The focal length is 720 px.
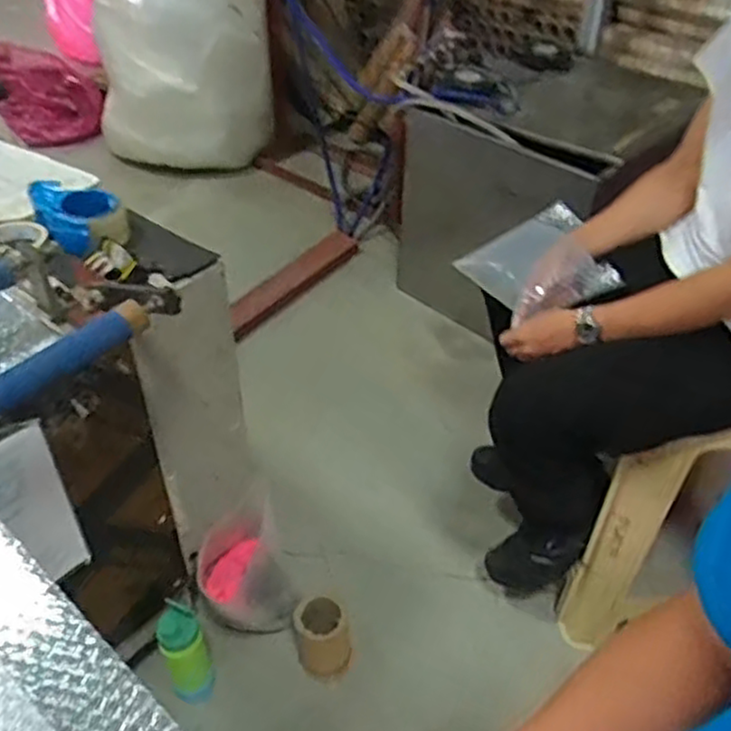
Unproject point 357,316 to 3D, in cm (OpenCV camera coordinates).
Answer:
(-2.1, -13.4, 196.4)

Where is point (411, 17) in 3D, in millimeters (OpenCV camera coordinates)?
(165, -1254, 2608)

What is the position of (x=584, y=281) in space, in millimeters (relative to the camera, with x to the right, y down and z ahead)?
(355, -135, 1169)

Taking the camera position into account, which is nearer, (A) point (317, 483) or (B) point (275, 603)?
(B) point (275, 603)

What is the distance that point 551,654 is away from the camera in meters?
1.412

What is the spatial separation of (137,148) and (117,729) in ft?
8.413

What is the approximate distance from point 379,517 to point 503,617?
36.7 cm

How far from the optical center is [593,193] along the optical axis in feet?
5.569

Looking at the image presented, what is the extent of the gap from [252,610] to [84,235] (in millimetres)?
680

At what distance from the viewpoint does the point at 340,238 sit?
7.792 feet

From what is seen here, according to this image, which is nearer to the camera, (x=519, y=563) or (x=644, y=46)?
(x=519, y=563)

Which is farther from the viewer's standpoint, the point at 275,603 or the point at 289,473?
the point at 289,473

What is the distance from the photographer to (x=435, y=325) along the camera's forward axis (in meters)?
2.116

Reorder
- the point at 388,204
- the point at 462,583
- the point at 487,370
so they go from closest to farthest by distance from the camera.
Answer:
the point at 462,583 → the point at 487,370 → the point at 388,204

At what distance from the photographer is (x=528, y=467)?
47.58 inches

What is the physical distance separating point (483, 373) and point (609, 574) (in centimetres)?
78.1

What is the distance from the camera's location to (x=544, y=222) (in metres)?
1.267

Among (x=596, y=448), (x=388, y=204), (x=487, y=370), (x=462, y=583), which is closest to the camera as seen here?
(x=596, y=448)

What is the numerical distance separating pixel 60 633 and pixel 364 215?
2.173 meters

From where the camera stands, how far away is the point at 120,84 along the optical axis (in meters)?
2.572

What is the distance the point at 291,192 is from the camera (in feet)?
8.428

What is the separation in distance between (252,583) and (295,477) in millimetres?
441

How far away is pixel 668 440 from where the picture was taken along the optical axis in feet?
3.536
